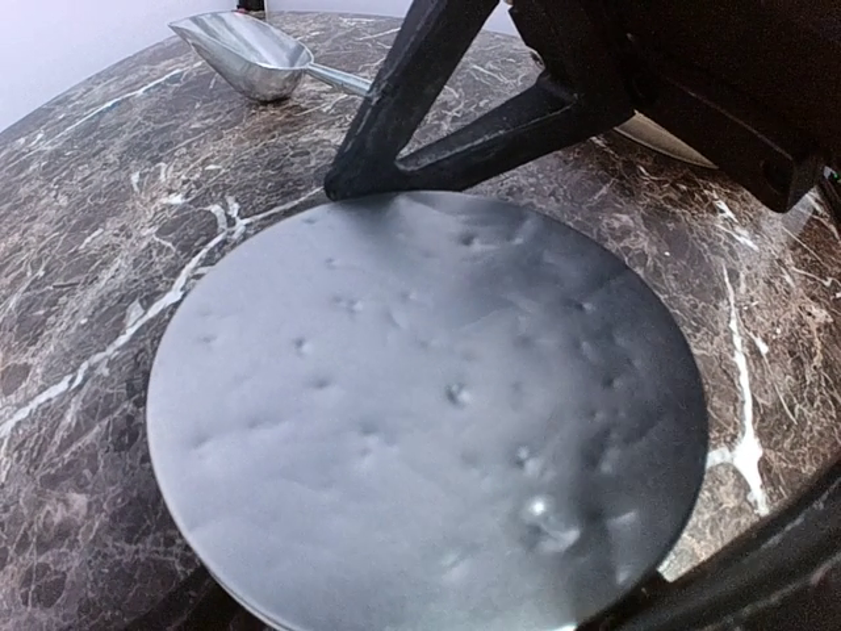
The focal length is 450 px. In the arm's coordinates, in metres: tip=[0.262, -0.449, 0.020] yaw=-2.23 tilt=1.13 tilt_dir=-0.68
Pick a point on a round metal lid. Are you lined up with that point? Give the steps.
Round metal lid: pixel (427, 413)
Where the gripper would land if lowered straight down: (420, 557)
Gap right in the image ~ -0.001 m
Gap up in the image ~ 0.008 m
Image right, in the arm's axes = (cos(yaw), sin(yaw)) = (cos(-2.23), sin(-2.23)) = (-0.612, -0.790)
Image up, in the arm's axes = (-sin(yaw), cos(yaw)) = (0.790, -0.612)
Move = gap right * image right + gap up * image up = -0.001 * (-0.612, -0.790) + 0.008 * (0.790, -0.612) = (0.007, -0.004) m
Goal = tip + move = (0.262, -0.449) + (0.007, -0.004) = (0.269, -0.453) m
Distance to move = sqrt(0.007**2 + (-0.004)**2) = 0.008 m
Lined up (within 0.02 m)? 0.008 < 0.02, so yes
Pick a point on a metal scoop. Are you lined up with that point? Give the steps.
Metal scoop: pixel (260, 59)
Where the gripper would land if lowered straight down: (420, 557)
Gap right in the image ~ -0.100 m
Gap up in the image ~ 0.276 m
Image right, in the arm's axes = (cos(yaw), sin(yaw)) = (cos(-2.23), sin(-2.23)) = (-0.612, -0.790)
Image up, in the arm's axes = (-sin(yaw), cos(yaw)) = (0.790, -0.612)
Move = gap right * image right + gap up * image up = -0.100 * (-0.612, -0.790) + 0.276 * (0.790, -0.612) = (0.279, -0.090) m
Goal = tip + move = (0.262, -0.449) + (0.279, -0.090) = (0.541, -0.539) m
Distance to move = sqrt(0.279**2 + (-0.090)**2) = 0.293 m
Lined up (within 0.02 m)? 0.293 >= 0.02, so no
